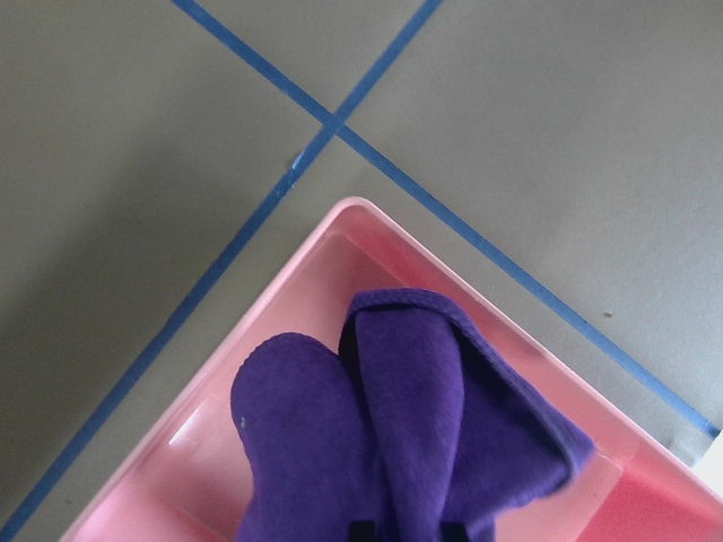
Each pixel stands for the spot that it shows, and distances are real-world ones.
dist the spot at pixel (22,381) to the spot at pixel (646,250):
0.478 m
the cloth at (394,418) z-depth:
0.193 m
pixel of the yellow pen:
not in this picture
